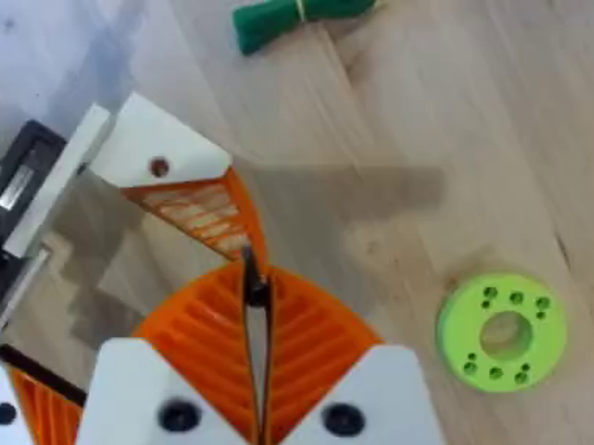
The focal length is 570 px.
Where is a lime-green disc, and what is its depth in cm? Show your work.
Position in the image: (508, 366)
Edges: (436, 333), (565, 333)
Size in the image = 565 − 436 = 129 px
Actual size ≈ 9.1 cm
Distance from the camera = focal length × actual size ÷ size in the image = 570 × 9.1 ÷ 129 = 40.2 cm
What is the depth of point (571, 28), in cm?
39.5
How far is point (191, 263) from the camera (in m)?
0.431
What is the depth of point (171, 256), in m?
0.431
